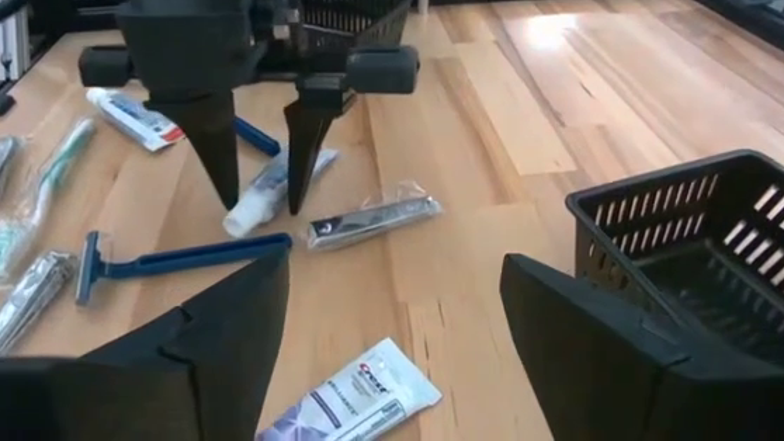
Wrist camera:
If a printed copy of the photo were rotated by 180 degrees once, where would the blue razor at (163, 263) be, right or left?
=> Right.
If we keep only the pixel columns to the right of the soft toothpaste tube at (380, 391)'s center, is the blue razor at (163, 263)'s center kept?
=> No.
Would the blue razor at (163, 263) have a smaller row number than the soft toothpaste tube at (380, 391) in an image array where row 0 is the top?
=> Yes.
